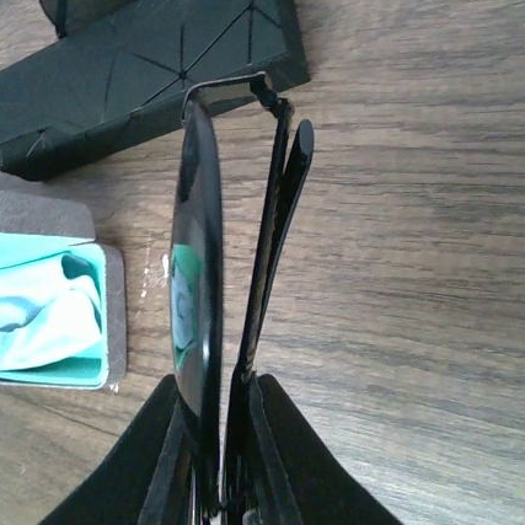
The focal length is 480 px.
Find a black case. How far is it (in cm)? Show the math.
Location: (98, 94)
Edges: (120, 10), (166, 132)
Apparent span = √((166 − 120)² + (132 − 10)²) = 130 px
True span ≈ 5.6 cm
Depth = focal length × true span / apparent span = 480 × 5.6 / 130 = 20.7 cm
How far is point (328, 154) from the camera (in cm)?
19.5
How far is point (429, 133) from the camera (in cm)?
17.9
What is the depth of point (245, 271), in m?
0.21
